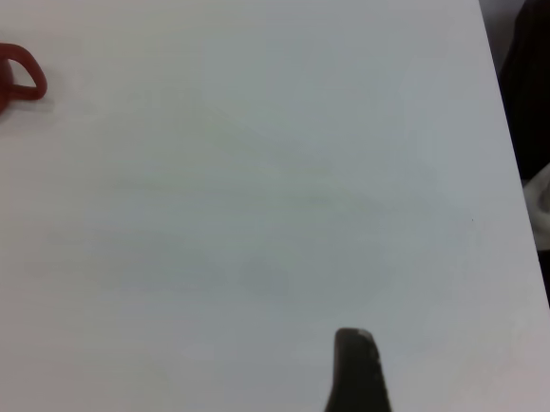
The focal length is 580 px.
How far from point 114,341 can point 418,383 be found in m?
0.251

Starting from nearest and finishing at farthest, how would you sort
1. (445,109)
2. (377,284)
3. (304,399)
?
(304,399)
(377,284)
(445,109)

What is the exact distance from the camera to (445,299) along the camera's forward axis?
1.709 ft

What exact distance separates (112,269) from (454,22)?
499 millimetres

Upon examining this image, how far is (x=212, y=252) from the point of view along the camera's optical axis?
518 mm

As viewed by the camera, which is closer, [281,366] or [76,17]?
[281,366]

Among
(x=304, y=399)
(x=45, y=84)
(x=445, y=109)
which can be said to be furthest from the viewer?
(x=445, y=109)

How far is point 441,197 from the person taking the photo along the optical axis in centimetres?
57.7

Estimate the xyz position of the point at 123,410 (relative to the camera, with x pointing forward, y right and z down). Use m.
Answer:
(0.442, -0.116, 0.157)

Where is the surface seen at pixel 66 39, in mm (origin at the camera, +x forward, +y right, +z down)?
(628, -227, -181)

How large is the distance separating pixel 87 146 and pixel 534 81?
2.530ft

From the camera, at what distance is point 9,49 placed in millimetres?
514

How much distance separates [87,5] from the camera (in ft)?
2.161

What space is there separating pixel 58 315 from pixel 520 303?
0.401 meters

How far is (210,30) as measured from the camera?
65.9 centimetres

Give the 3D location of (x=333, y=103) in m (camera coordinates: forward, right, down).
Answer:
(0.624, 0.063, -0.111)

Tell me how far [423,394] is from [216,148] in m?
0.295

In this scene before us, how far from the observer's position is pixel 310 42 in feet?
2.190

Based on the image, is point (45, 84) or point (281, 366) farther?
point (45, 84)

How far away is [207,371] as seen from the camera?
463mm

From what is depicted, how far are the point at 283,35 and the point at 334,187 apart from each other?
0.209 m

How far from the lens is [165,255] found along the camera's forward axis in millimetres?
511
